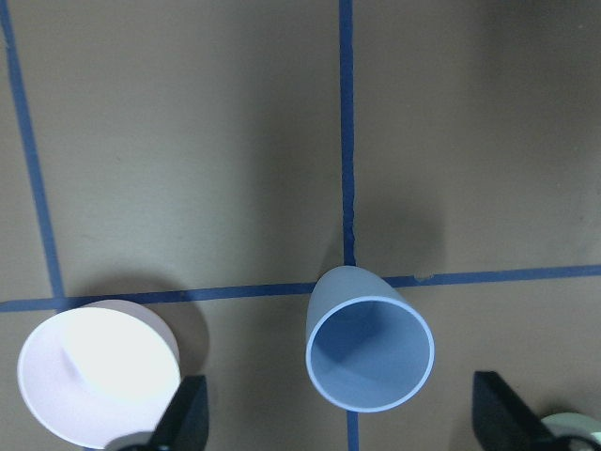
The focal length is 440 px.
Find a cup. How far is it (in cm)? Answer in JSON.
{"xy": [370, 343], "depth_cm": 33.6}
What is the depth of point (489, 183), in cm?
34.6
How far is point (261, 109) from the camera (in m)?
0.324
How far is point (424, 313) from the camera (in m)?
0.372
